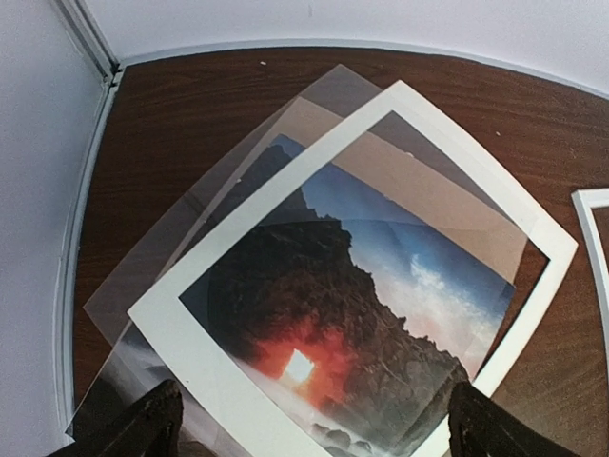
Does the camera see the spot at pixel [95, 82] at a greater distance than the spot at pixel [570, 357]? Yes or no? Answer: yes
